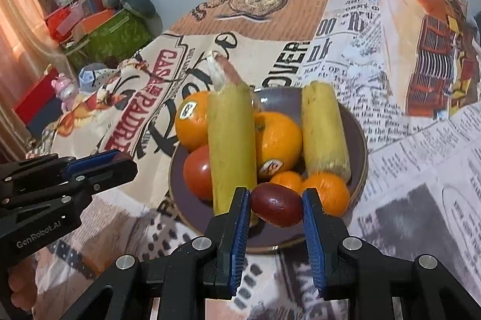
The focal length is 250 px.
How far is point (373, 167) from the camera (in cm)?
22.0
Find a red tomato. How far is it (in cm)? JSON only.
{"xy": [198, 166], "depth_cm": 20.7}
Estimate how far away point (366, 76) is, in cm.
30.0
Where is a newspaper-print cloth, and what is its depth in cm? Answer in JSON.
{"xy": [465, 184], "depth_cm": 17.9}
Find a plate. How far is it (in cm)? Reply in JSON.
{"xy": [265, 237], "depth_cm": 18.5}
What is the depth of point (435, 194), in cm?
18.4
